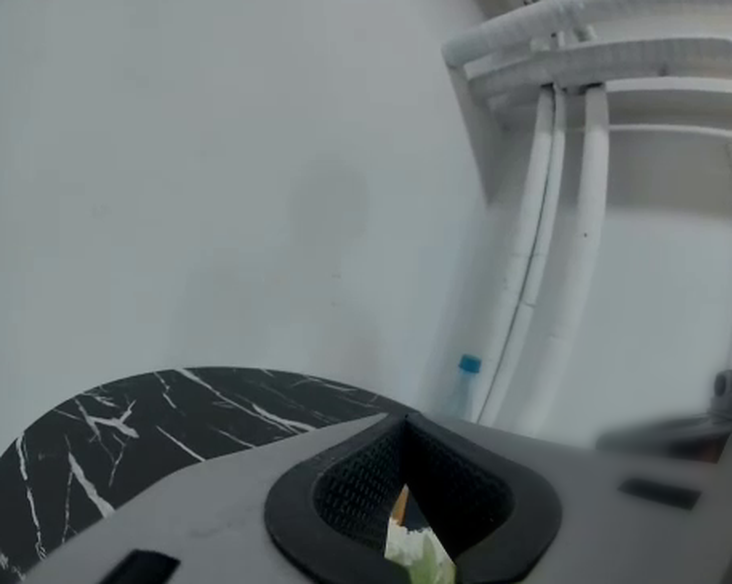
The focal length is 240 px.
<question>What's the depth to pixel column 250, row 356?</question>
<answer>~0.578 metres</answer>
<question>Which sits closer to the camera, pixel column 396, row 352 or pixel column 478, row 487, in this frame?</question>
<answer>pixel column 478, row 487</answer>
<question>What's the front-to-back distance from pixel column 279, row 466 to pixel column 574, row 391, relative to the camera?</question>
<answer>~0.529 metres</answer>
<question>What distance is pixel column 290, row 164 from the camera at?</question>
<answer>~0.552 metres</answer>
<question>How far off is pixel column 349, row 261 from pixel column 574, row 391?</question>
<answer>~0.843 metres</answer>
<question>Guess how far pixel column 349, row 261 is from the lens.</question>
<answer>~0.688 metres</answer>
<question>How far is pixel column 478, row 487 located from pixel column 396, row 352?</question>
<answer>~0.808 metres</answer>
